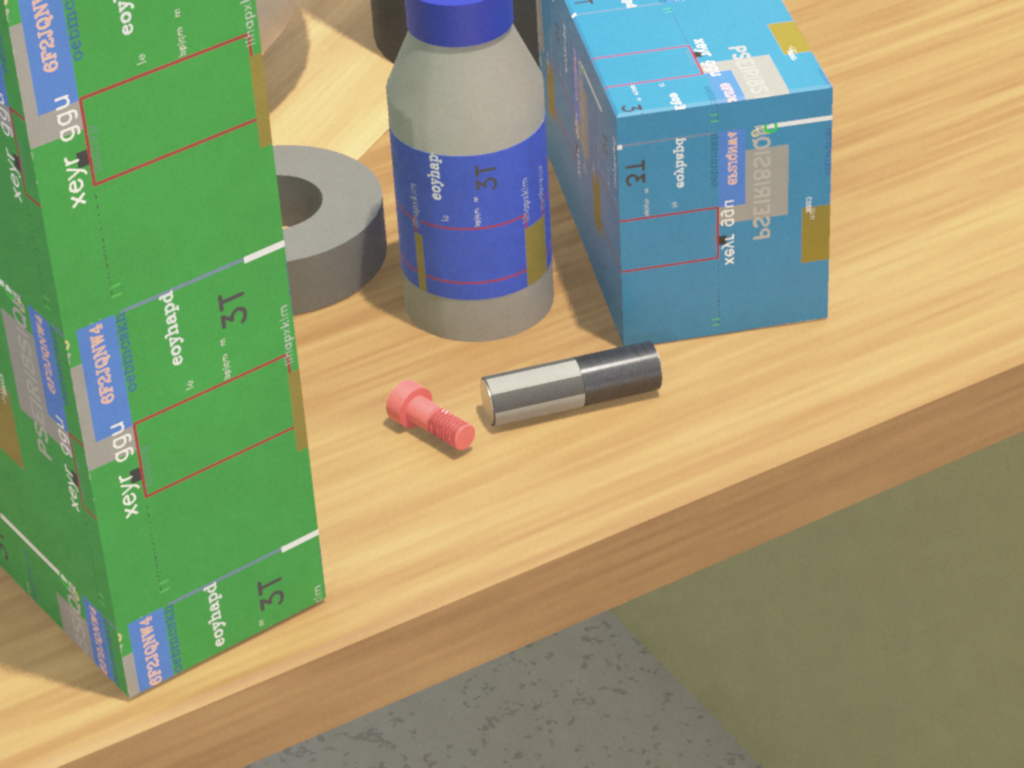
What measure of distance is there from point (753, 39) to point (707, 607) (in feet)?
3.804

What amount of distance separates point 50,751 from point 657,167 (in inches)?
9.21

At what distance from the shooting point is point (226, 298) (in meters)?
0.632

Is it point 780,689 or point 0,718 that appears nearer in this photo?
point 0,718

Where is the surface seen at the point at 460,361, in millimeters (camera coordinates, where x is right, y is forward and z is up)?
(-15, 786, 7)

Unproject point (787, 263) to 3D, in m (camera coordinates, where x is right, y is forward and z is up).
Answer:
(0.080, 0.779, 0.035)

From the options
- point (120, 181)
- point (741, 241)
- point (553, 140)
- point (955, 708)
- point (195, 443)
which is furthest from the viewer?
point (955, 708)

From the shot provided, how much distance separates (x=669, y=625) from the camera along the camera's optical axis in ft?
6.451

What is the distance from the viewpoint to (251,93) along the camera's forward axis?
23.99 inches

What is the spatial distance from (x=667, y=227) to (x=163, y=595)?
191 millimetres

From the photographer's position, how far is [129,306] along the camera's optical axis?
61.6cm

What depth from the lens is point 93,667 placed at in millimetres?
685

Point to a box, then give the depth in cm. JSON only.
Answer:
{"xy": [691, 160], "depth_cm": 75.3}

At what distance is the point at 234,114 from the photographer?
0.609 m

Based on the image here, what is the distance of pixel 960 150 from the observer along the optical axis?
86.7cm

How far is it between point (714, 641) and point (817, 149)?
117.8 cm

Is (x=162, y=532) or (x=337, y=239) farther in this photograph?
(x=337, y=239)

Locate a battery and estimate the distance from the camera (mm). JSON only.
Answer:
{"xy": [571, 383], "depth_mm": 755}

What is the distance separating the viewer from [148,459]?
64.0cm
